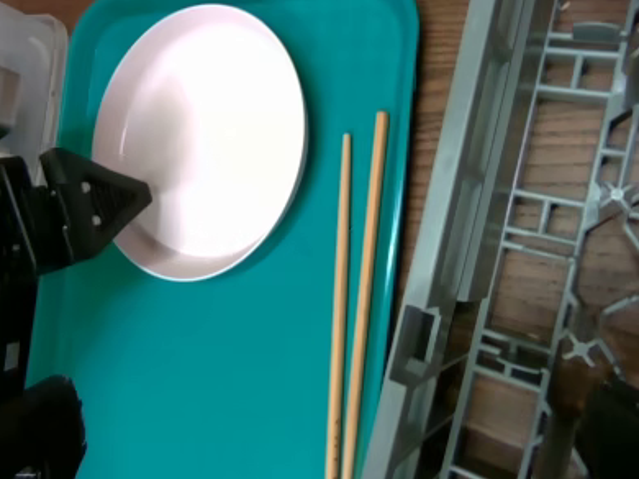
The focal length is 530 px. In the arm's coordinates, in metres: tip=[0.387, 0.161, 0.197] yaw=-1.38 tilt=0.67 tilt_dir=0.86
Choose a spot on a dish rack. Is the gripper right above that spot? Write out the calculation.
Dish rack: pixel (492, 220)
Going straight down, the gripper lands at: (505, 306)
Gap right in the picture: about 0.000 m
Gap up in the picture: about 0.042 m
Picture right, in the arm's axes = (cos(yaw), sin(yaw)) = (cos(-1.38), sin(-1.38)) = (0.190, -0.982)
Picture up, in the arm's axes = (-sin(yaw), cos(yaw)) = (0.982, 0.190)
Move = gap right * picture right + gap up * picture up = 0.000 * (0.190, -0.982) + 0.042 * (0.982, 0.190) = (0.041, 0.008) m
Target = tip + move = (0.387, 0.161) + (0.041, 0.008) = (0.428, 0.169) m
Length of the move = sqrt(0.041^2 + 0.008^2) = 0.042 m
Lined up (within 0.02 m)? 0.042 >= 0.02, so no
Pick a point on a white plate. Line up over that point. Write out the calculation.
White plate: pixel (200, 117)
Going straight down, the gripper lands at: (505, 306)
Gap right in the picture: about -0.201 m
Gap up in the picture: about 0.120 m
Picture right, in the arm's axes = (cos(yaw), sin(yaw)) = (cos(-1.38), sin(-1.38)) = (0.190, -0.982)
Picture up, in the arm's axes = (-sin(yaw), cos(yaw)) = (0.982, 0.190)
Move = gap right * picture right + gap up * picture up = -0.201 * (0.190, -0.982) + 0.120 * (0.982, 0.190) = (0.080, 0.220) m
Target = tip + move = (0.387, 0.161) + (0.080, 0.220) = (0.467, 0.381) m
Length of the move = sqrt(0.080^2 + 0.220^2) = 0.234 m
Already lined up (within 0.02 m)? 0.234 >= 0.02, so no
